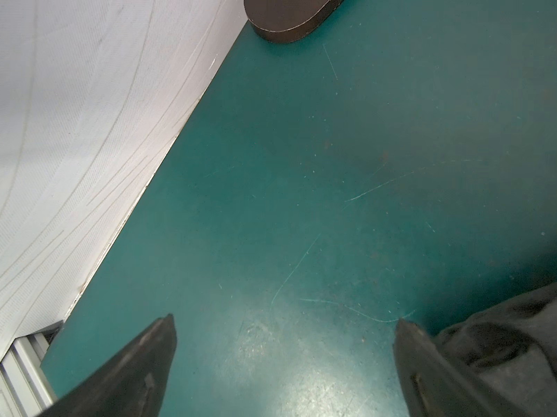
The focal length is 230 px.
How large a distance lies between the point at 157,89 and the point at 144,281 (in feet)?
0.78

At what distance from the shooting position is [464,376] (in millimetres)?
64

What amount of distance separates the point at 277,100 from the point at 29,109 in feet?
0.80

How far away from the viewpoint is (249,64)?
323 mm

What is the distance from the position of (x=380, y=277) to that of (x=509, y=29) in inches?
10.65

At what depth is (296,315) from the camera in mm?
242

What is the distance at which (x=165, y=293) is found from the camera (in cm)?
29.5

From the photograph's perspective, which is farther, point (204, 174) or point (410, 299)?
point (204, 174)

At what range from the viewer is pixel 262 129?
0.30 meters

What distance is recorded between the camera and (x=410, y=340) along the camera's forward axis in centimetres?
8.5

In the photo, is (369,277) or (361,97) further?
(361,97)

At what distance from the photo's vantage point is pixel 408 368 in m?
0.09

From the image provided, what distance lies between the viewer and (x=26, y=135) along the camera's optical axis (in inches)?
8.92

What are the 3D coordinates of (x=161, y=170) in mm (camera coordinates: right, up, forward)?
(-164, 50, 333)

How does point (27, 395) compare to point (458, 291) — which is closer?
point (458, 291)

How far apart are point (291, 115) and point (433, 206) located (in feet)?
0.60

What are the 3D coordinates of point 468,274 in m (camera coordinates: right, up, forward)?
(0.169, -0.055, 0.202)

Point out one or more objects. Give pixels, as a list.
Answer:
- pants [532, 343]
